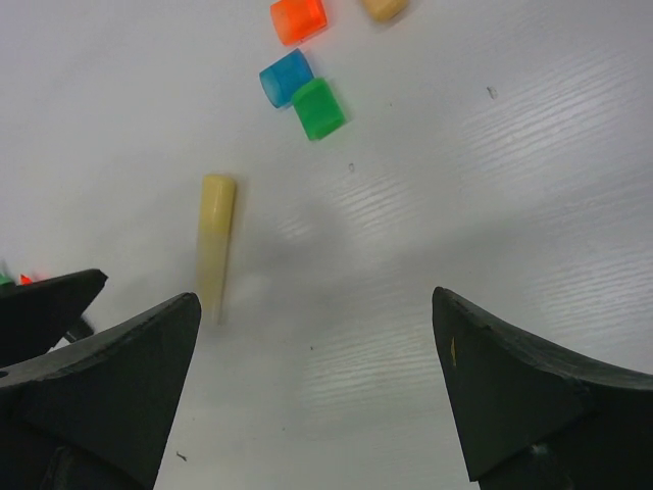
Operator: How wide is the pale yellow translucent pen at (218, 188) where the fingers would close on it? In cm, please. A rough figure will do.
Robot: 2 cm
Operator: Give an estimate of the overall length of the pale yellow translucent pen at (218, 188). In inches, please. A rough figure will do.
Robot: 4 in
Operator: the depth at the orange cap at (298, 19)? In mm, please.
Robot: 252 mm
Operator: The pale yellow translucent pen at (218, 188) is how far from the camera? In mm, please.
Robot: 283 mm
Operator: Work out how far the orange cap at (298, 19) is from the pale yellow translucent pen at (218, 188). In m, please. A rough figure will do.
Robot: 0.12 m
